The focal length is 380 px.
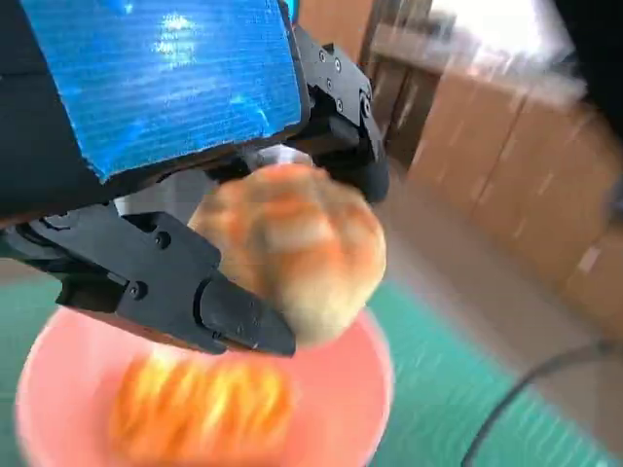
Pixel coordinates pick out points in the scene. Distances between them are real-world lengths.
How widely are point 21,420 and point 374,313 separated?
304mm

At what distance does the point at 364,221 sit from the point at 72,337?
6.80 inches

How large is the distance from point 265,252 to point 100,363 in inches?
6.01

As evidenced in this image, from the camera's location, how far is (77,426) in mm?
185

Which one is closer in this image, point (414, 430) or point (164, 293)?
point (164, 293)

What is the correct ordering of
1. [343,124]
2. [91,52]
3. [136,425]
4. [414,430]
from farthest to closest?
[414,430], [136,425], [343,124], [91,52]

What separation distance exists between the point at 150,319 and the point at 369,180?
0.318 feet

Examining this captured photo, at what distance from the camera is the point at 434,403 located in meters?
0.321

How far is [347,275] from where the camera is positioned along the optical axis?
0.128m

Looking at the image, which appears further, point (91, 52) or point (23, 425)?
point (23, 425)

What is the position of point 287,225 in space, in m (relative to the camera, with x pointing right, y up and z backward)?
(-0.008, 0.004, -0.128)

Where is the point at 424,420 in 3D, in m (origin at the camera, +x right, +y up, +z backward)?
(0.092, -0.149, -0.305)

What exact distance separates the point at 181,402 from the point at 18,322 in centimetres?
19.4

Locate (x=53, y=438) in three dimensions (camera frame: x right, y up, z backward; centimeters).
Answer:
(-11.4, -8.9, -16.7)

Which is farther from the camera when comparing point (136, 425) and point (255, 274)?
point (136, 425)

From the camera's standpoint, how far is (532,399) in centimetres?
34.3

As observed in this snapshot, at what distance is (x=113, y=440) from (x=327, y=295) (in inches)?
6.01

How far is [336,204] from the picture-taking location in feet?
0.453

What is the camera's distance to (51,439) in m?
0.165

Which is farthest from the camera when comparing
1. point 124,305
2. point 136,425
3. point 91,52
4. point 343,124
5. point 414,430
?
point 414,430

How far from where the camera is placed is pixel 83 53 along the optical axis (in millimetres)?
50

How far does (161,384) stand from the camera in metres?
0.216

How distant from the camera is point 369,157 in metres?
0.140
